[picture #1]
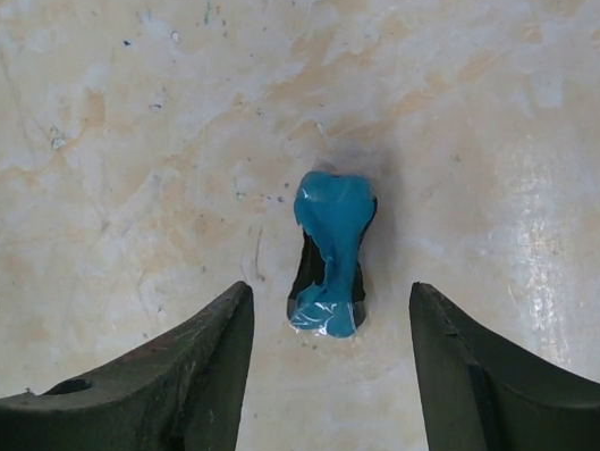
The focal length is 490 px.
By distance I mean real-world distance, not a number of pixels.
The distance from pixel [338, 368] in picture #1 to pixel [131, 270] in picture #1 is 12.0 centimeters.
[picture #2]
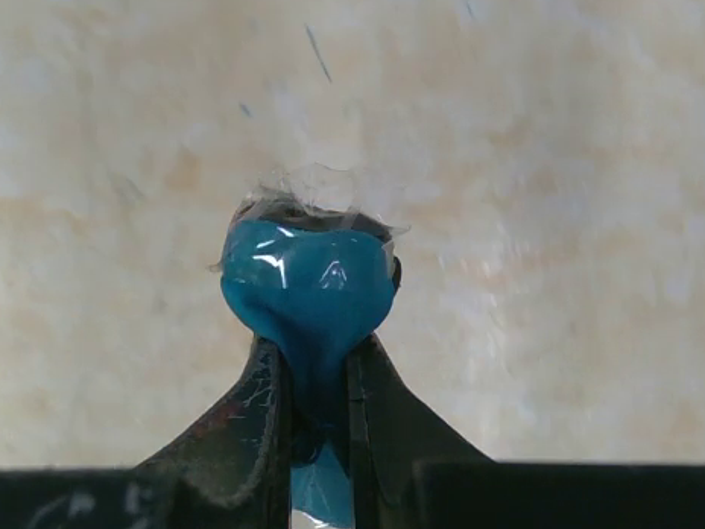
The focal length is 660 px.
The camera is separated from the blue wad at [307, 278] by 11.7 centimeters.
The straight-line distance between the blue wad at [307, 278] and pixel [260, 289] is 0.9 centimeters.
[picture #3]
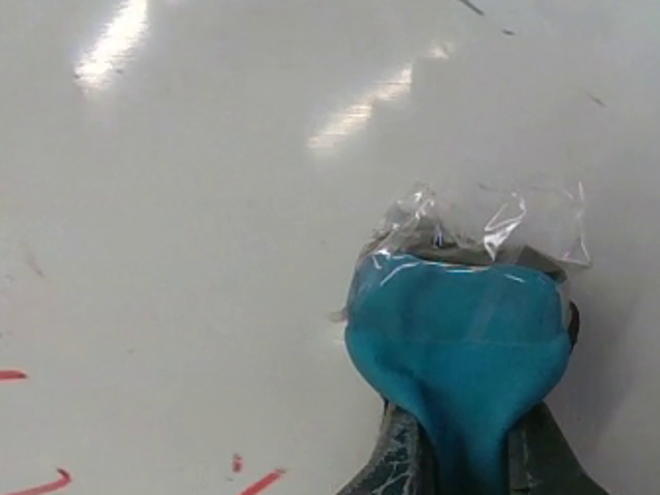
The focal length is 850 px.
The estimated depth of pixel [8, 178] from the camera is 15.1 centimeters.
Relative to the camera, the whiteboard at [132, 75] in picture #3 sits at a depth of 14.0 centimeters.
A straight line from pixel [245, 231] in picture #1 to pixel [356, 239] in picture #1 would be 6.3 centimeters long.
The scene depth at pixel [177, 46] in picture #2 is 27.9 centimeters.
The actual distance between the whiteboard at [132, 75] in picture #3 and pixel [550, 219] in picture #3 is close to 6.7 centimeters.
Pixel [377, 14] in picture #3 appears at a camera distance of 12.7 centimeters.
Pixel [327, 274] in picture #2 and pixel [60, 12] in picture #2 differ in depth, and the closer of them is pixel [327, 274] in picture #2.
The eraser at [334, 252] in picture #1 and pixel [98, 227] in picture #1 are 13.2 centimeters apart.
